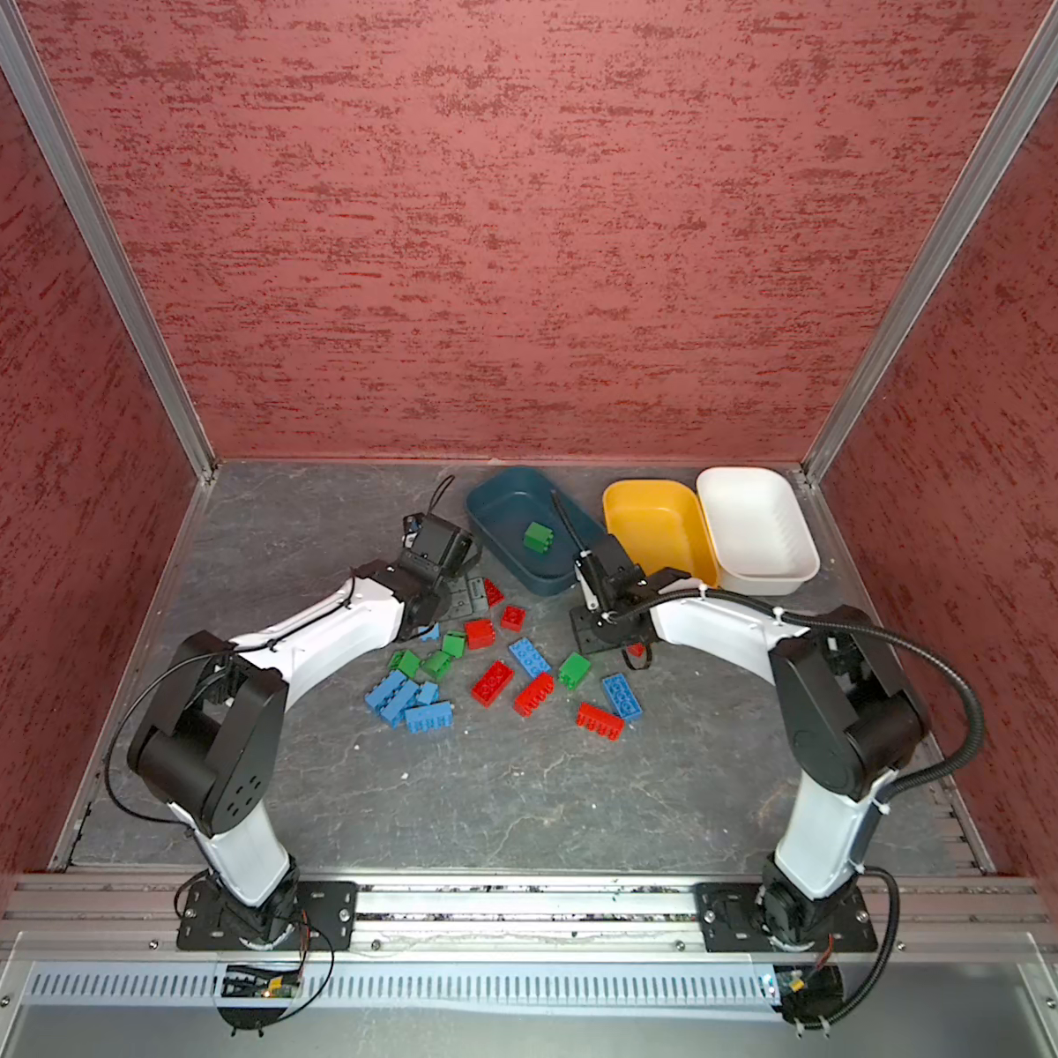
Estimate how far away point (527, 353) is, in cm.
106.3
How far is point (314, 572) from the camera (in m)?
1.09
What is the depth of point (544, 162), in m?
0.83
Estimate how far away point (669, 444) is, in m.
1.24
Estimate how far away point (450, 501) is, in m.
1.18
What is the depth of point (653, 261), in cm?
94.0
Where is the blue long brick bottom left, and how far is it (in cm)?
(420, 718), 89.0 cm
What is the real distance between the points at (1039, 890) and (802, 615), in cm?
59.4
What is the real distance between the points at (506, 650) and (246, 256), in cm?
70.8
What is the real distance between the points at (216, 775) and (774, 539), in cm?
97.2
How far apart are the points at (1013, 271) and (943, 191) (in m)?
0.16
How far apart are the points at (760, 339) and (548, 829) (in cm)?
82.5
